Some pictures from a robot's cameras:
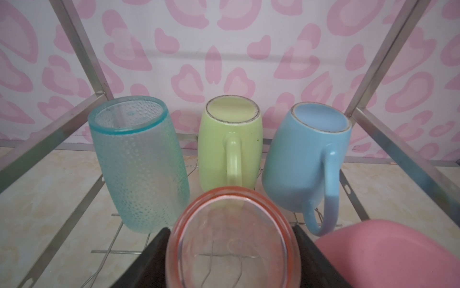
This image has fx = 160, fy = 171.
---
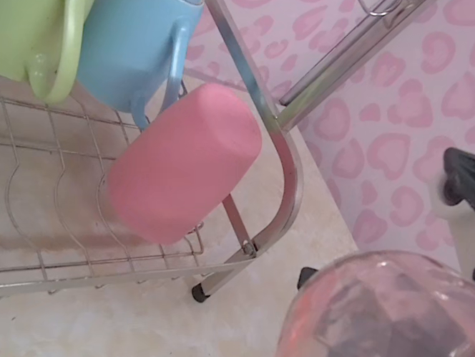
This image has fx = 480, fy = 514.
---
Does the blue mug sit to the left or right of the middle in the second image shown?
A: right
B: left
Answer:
B
